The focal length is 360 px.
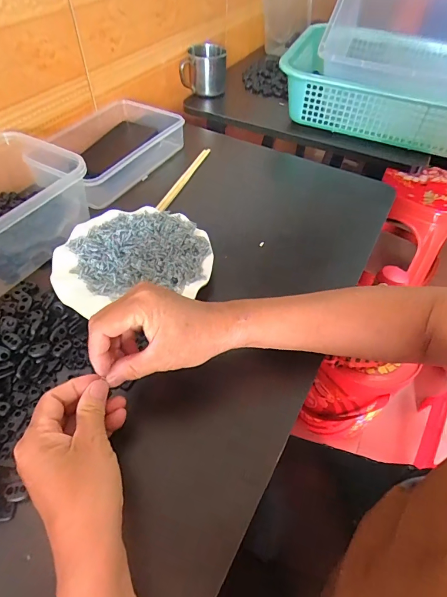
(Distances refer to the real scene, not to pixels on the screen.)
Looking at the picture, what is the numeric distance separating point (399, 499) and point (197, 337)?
267 millimetres

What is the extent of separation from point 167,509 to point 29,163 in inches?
19.26

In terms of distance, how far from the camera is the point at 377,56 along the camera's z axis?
829 millimetres

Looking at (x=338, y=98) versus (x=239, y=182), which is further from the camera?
(x=239, y=182)

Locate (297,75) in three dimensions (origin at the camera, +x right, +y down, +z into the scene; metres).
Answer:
(0.127, -0.383, 0.624)

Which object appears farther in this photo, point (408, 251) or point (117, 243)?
point (408, 251)

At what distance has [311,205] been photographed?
0.69m

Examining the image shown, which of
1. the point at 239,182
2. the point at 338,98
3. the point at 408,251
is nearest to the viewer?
the point at 338,98

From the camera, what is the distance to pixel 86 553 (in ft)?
0.71

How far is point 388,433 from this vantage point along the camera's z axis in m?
1.12

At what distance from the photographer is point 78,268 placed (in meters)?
0.43

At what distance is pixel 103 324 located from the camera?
279mm

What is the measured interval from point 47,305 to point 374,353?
0.35 metres

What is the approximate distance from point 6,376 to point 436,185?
1.29m

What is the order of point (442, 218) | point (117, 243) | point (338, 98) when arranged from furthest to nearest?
point (442, 218), point (338, 98), point (117, 243)

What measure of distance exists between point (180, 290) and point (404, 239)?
53.01 inches

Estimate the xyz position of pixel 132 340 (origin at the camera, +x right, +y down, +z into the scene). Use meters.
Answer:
(-0.083, 0.038, 0.333)

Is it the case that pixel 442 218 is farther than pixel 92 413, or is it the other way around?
pixel 442 218

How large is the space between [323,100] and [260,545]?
686mm

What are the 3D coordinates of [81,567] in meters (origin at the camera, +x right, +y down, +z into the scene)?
(-0.083, 0.157, 0.213)

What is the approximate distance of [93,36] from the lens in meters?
0.58

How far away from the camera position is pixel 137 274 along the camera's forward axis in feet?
1.42

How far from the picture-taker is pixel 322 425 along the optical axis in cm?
103.3
